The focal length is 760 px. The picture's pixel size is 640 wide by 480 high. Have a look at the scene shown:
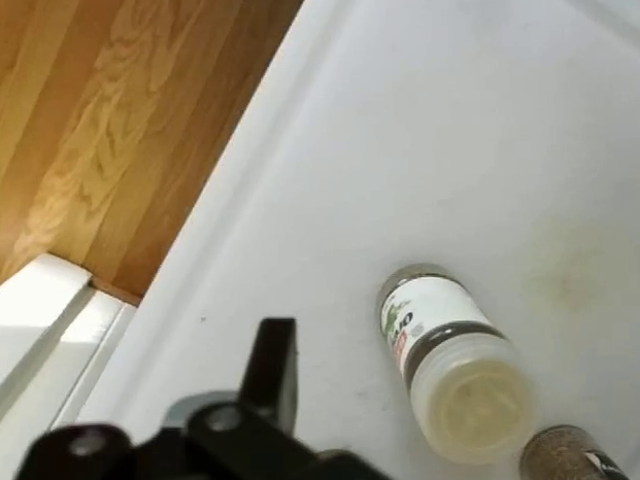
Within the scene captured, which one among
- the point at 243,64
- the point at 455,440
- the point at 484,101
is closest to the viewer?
the point at 455,440

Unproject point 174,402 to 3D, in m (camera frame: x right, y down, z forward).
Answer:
(-0.071, 0.080, 0.373)

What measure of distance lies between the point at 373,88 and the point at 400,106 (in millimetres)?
15

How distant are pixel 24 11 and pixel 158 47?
215 mm

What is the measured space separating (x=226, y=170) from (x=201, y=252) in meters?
0.041

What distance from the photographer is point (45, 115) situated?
1.297 metres

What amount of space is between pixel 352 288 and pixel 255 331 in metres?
0.052

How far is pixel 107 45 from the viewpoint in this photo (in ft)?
4.192

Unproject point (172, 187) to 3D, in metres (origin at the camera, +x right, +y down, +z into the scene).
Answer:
(-0.257, -0.091, 1.343)

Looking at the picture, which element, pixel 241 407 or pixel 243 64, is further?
pixel 243 64

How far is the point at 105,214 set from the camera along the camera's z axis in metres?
1.344

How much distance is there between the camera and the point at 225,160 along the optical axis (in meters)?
0.349

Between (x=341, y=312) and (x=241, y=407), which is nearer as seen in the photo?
(x=241, y=407)

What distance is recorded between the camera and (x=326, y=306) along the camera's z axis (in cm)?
36.6

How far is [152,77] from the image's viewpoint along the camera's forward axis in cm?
129.4

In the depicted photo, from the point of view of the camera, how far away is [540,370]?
38.3cm

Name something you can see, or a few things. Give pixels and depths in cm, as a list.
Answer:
- cap (480, 408): 26.2 cm

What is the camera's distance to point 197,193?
134.9cm
